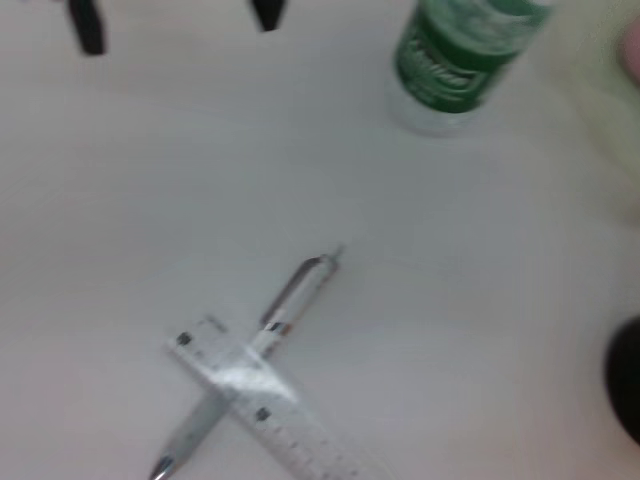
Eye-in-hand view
Prompt: does the point at [92, 72] sit closer to the lens than the point at [593, 27] does
Response: yes

Prompt: Give me the direct distance from the point at [92, 72] to the point at [493, 348]. A rough figure will do.
Response: 26 cm

Prompt: What's the distance to the point at [493, 348] from the camera position? A rough figure will do.
Response: 32 cm

Prompt: For this image, determine the depth of the point at [11, 20]. A rough figure will do.
Response: 33 cm

Prompt: What is the distance between the camera and the point at [379, 88]? A rough figure will do.
Response: 36 cm

Prompt: Could you tell me how far apart the point at [11, 20] and the point at [593, 27] really are? A rough figure will do.
Response: 35 cm

Prompt: depth of the point at [157, 105]
A rough figure will do.
Response: 33 cm

